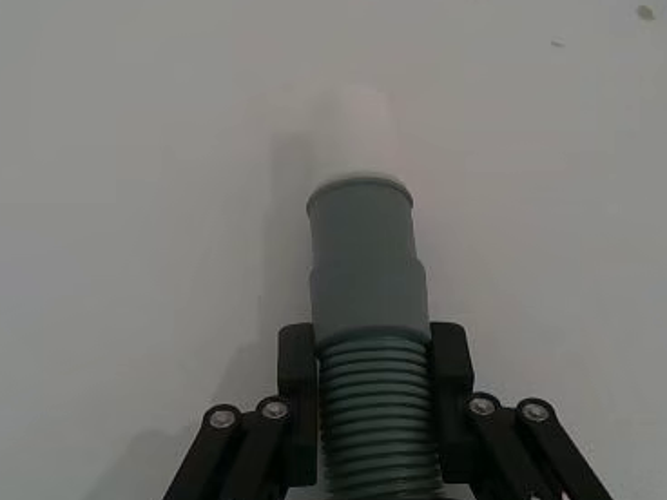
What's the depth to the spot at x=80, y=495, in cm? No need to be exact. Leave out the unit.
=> 17
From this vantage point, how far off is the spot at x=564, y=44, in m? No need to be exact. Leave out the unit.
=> 0.22
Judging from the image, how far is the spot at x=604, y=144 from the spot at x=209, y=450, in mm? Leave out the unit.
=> 138
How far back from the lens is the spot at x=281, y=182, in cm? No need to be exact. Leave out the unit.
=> 21
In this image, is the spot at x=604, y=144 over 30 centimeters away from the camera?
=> No.
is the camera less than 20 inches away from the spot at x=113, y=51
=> Yes.
